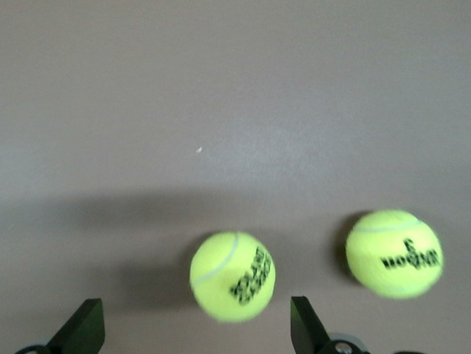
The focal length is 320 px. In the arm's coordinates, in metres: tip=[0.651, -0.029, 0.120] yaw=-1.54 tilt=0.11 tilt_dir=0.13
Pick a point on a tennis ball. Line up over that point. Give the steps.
Tennis ball: pixel (231, 277)
Spot straight below the gripper: (204, 269)
Error right in the image ~ 0.020 m
Error up in the image ~ -0.005 m
Image right, in the arm's axes = (cos(yaw), sin(yaw)) = (cos(-1.54), sin(-1.54)) = (0.031, -1.000)
Image up, in the arm's axes = (-sin(yaw), cos(yaw)) = (1.000, 0.031)
Move = error right * image right + error up * image up = 0.020 * (0.031, -1.000) + (-0.005) * (1.000, 0.031) = (-0.004, -0.020) m
New position = tip + move = (0.651, -0.029) + (-0.004, -0.020) = (0.647, -0.049) m
Length of the move = sqrt((-0.004)**2 + (-0.020)**2) = 0.02040 m
Already lined up (within 0.02 m)? 0.02040 >= 0.02, so no
